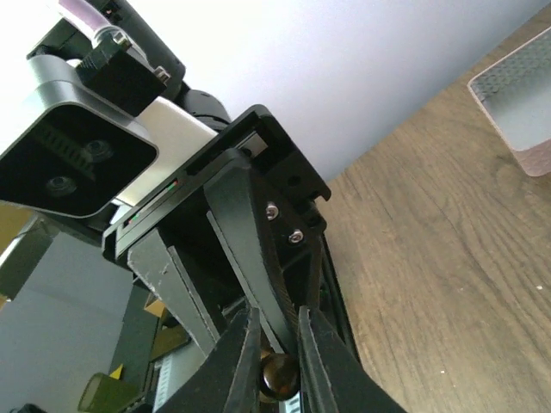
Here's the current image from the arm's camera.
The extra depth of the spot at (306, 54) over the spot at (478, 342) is 25.3 centimetres.
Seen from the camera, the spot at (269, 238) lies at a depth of 12.3 centimetres.
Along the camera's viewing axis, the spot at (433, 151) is 53.0 centimetres out.
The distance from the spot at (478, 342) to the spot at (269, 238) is 33.3 centimetres.
